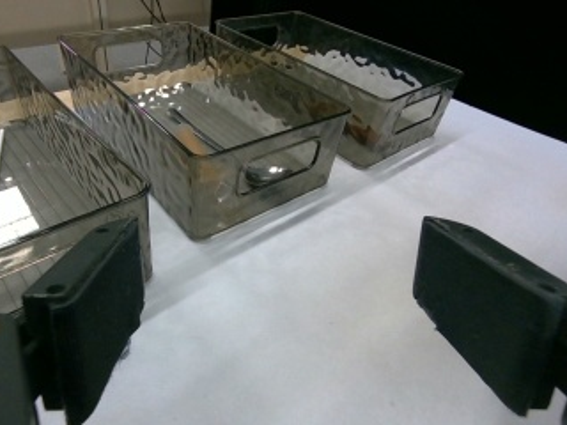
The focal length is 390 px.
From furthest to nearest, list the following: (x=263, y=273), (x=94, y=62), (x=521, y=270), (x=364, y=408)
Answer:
(x=94, y=62) > (x=263, y=273) > (x=364, y=408) > (x=521, y=270)

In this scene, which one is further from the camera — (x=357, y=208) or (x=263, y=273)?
(x=357, y=208)

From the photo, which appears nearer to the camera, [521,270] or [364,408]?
[521,270]

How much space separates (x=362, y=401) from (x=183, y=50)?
0.425 metres

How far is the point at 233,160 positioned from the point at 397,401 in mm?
174

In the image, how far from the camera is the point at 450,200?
38.2 centimetres

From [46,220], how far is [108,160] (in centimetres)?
8.7

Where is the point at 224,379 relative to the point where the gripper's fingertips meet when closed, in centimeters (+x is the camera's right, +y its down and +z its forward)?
(-3.2, 8.5, 9.6)

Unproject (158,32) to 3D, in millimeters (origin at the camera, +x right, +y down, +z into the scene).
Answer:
(-145, -209, 433)

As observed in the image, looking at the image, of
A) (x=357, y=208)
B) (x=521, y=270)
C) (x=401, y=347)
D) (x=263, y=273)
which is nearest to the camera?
(x=521, y=270)

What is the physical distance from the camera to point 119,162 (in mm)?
223

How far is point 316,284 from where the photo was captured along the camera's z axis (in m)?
0.274

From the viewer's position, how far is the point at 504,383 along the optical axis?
7.9 centimetres

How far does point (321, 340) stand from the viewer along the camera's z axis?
0.240 meters

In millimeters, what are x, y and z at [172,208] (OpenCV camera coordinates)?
(-86, -3, 291)

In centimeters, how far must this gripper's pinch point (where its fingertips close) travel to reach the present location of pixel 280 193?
20.9

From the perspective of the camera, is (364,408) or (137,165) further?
(137,165)

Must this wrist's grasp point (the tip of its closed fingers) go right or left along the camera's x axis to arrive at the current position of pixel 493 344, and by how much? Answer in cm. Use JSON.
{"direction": "right", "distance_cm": 4.2}

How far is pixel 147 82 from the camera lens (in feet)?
1.501

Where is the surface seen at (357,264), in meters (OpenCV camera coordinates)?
(0.055, 0.039, 0.296)

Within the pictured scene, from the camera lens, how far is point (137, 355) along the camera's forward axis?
0.691 feet

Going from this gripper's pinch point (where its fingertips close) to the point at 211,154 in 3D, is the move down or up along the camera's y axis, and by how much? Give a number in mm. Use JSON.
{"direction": "up", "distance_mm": 44}

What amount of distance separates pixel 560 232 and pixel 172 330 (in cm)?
35.1

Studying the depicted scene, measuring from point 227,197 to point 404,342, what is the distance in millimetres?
151

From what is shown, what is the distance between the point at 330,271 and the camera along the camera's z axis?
0.939ft

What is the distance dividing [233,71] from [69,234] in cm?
29.5

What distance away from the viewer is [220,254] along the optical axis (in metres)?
0.281
